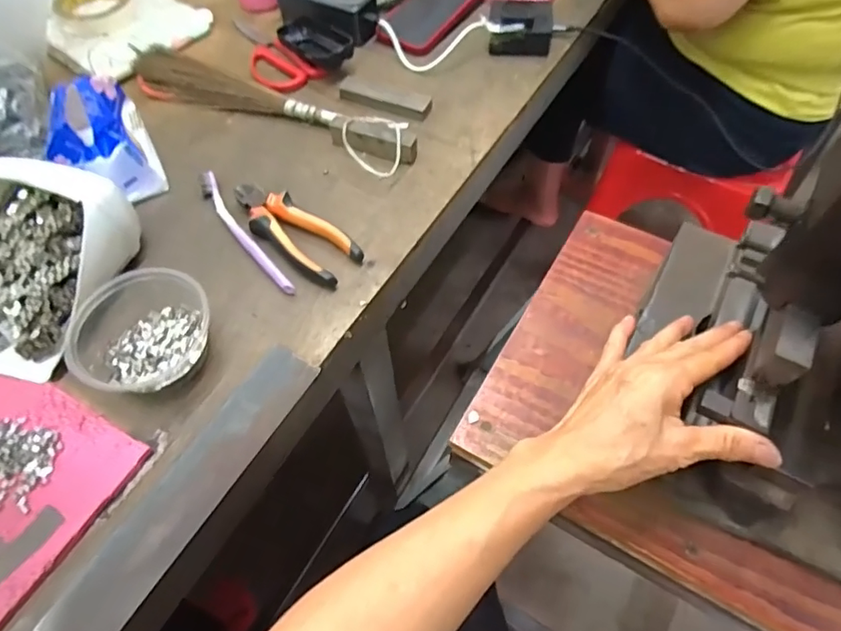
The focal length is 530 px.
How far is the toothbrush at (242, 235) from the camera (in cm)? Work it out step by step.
Edge pixels: (201, 173), (287, 294)
Physical size across the line of sight ≈ 14.5 cm
Size in pixels = √((287 − 201)² + (294 − 173)²) = 148 px
Distance from the camera = focal length × physical size / size in pixels = 530 × 14.5 / 148 = 51.9 cm
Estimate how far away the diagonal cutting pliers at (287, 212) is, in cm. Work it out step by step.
Edge pixels: (236, 199), (335, 277)
Physical size across the line of sight ≈ 12.3 cm
Size in pixels = √((335 − 236)² + (277 − 199)²) = 126 px
Distance from the camera = focal length × physical size / size in pixels = 530 × 12.3 / 126 = 51.7 cm
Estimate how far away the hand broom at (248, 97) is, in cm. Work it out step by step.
Edge pixels: (134, 69), (415, 156)
Physical size across the line of sight ≈ 33.3 cm
Size in pixels = √((415 − 134)² + (156 − 69)²) = 294 px
Distance from the camera = focal length × physical size / size in pixels = 530 × 33.3 / 294 = 60.0 cm
